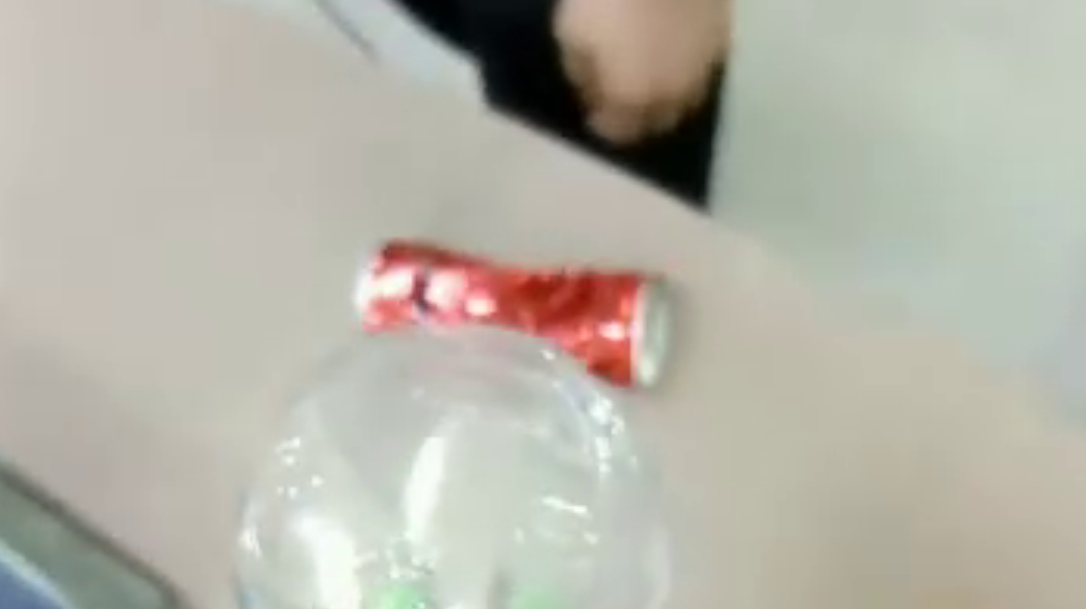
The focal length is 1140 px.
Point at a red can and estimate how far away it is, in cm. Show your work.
Pixel: (603, 313)
Endpoints: (356, 291), (665, 334)
Size in the image = √((665 − 356)² + (334 − 291)²) = 312 px
Actual size ≈ 12.9 cm
Distance from the camera = focal length × actual size ÷ size in the image = 1140 × 12.9 ÷ 312 = 47.1 cm
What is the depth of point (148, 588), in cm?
53.6
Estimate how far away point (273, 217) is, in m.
0.555
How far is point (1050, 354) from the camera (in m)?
1.191
